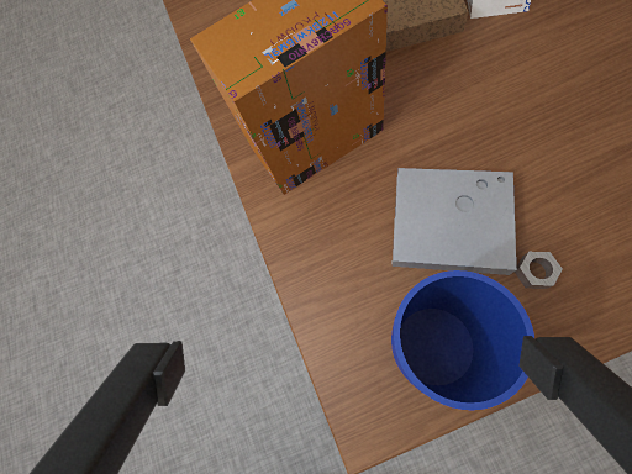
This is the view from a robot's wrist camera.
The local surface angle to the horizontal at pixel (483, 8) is 65 degrees.
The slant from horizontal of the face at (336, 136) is 90 degrees.
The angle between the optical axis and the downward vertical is 19 degrees.
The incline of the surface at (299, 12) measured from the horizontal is 0 degrees.
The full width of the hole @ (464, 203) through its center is 1.8 cm.
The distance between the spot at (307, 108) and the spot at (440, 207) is 16.2 cm.
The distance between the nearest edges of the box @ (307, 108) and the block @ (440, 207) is 5.7 cm.
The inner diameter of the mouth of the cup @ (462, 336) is 7.8 cm.
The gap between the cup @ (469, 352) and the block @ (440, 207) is 3.5 cm.
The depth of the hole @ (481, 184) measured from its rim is 0.5 cm.
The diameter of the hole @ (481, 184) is 1.1 cm.
